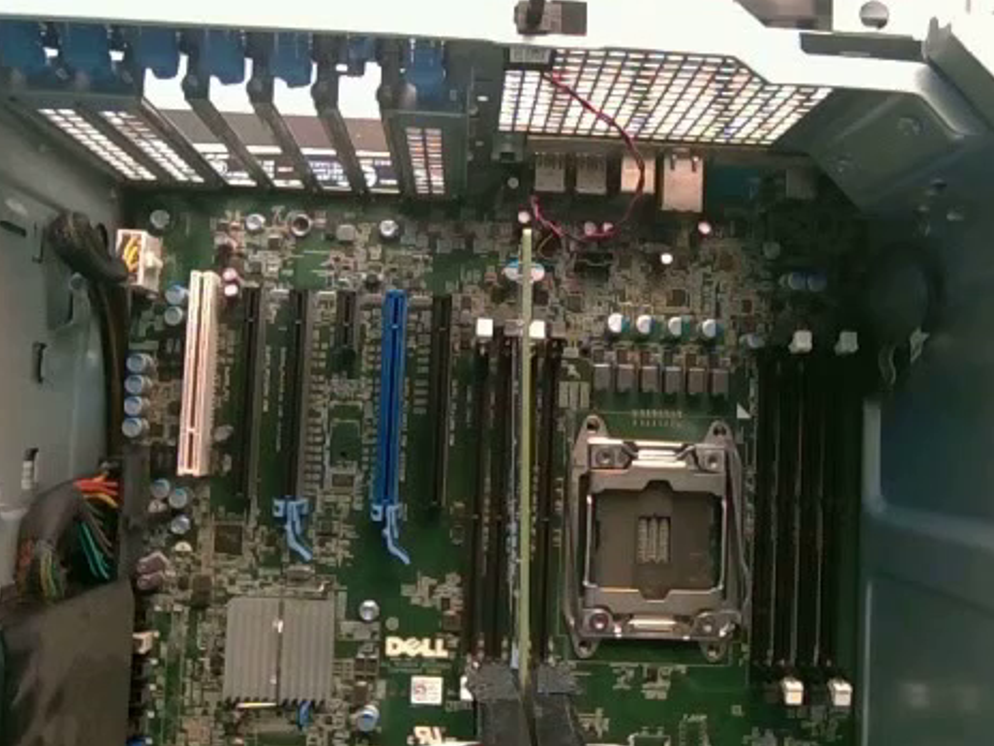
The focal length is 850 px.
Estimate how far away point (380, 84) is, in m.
0.265
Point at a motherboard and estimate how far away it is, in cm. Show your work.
Location: (328, 410)
Opposite edges: (145, 512), (852, 485)
Size in the image = sqrt((852 - 145)^2 + (512 - 485)^2) = 708 px
Physical size: about 30.6 cm
Depth = focal length * physical size / size in the image = 850 * 30.6 / 708 = 36.7 cm
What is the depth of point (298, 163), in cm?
33.0
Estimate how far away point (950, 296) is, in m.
0.314
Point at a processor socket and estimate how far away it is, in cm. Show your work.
Location: (652, 541)
Opposite edges: (653, 442), (653, 639)
Size in the image = 639 - 442 = 197 px
Physical size: about 8.4 cm
Depth = focal length * physical size / size in the image = 850 * 8.4 / 197 = 36.2 cm
